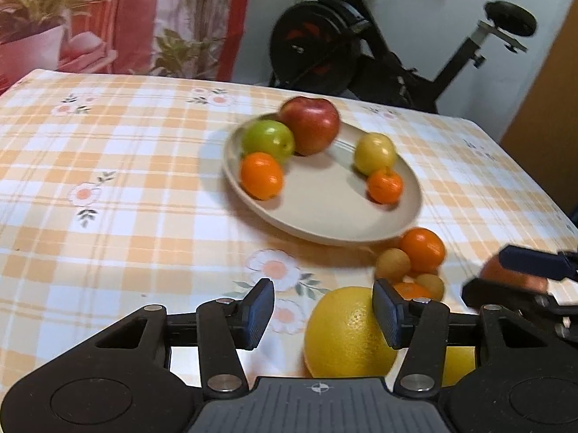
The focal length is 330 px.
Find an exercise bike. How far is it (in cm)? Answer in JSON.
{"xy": [316, 40], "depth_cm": 127.2}
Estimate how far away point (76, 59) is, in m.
0.457
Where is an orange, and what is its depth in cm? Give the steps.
Pixel: (260, 172)
Edges: (239, 176), (283, 176)
Apparent span = 283 - 239 = 44 px
Real span ~ 3.6 cm
Depth = focal length * real span / apparent span = 330 * 3.6 / 44 = 27.0 cm
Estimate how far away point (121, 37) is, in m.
0.548
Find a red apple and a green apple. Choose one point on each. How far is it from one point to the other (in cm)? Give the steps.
Red apple: pixel (311, 119), depth ~ 30.8 cm
Green apple: pixel (270, 137), depth ~ 28.5 cm
Offset across the image ~ 4.2 cm
Depth offset = 30.8 - 28.5 = 2.3 cm
Distance = sqrt(offset across the image**2 + depth offset**2) = sqrt(4.2**2 + 2.3**2) = 4.8 cm
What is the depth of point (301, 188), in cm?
30.4
